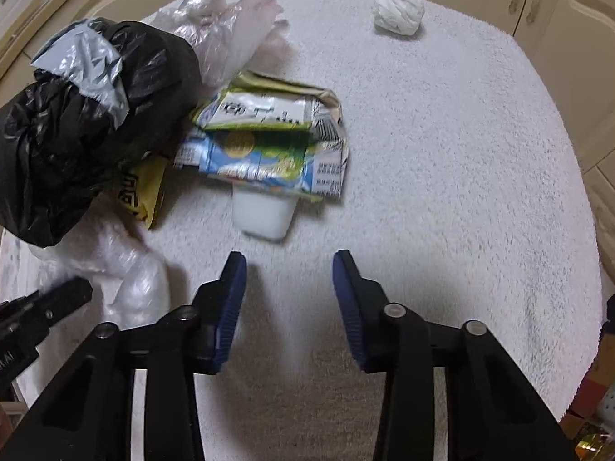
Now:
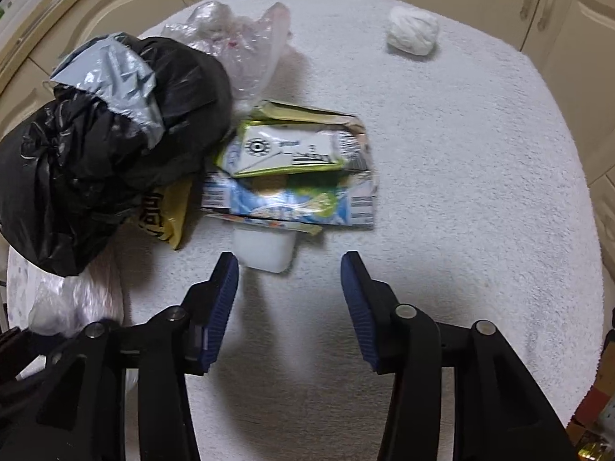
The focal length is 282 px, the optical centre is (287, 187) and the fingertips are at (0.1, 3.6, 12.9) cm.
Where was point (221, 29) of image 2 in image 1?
[211, 14]
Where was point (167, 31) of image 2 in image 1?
[159, 16]
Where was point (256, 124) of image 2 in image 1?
[236, 91]
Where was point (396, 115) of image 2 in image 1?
[384, 88]
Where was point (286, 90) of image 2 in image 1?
[277, 67]
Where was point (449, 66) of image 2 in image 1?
[434, 46]
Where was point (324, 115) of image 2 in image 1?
[298, 86]
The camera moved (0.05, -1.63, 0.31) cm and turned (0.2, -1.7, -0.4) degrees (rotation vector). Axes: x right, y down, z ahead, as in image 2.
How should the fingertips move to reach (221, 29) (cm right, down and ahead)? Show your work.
Match in image 1: (211, 14)
Lens distortion: too large to triangulate
Estimated depth ≈ 14.0 cm
Right of the camera ≈ -3.8 cm
Down from the camera ≈ -9.0 cm
From the fingertips = (right, down, depth) − fingertips = (-3.8, -9.0, 14.0) − (0.1, 3.6, 12.9) = (-3.9, -12.6, 1.1) cm
If I closed now, would that point be between the fingertips? no
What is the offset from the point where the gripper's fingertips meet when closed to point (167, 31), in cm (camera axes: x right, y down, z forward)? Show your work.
Match in image 1: (159, 16)
Lens distortion: too large to triangulate
Estimated depth ≈ 14.5 cm
Right of the camera ≈ -7.5 cm
Down from the camera ≈ -9.7 cm
From the fingertips = (right, down, depth) − fingertips = (-7.5, -9.7, 14.5) − (0.1, 3.6, 12.9) = (-7.6, -13.3, 1.6) cm
If I closed now, would that point be between the fingertips? no
